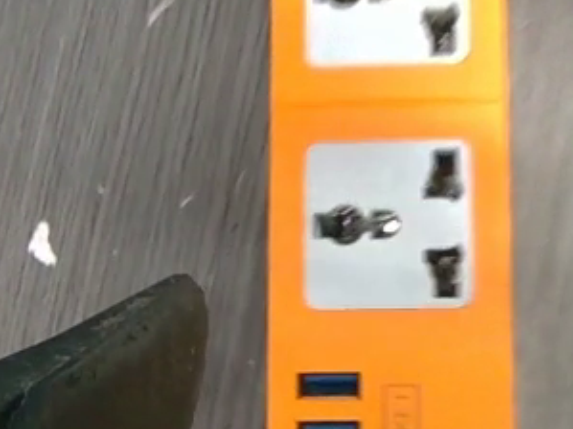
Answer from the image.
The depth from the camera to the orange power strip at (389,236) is 165 mm.
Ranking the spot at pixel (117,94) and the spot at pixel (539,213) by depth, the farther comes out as the spot at pixel (117,94).
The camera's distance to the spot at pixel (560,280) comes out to 184 mm.
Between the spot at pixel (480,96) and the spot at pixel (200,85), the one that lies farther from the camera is the spot at pixel (200,85).
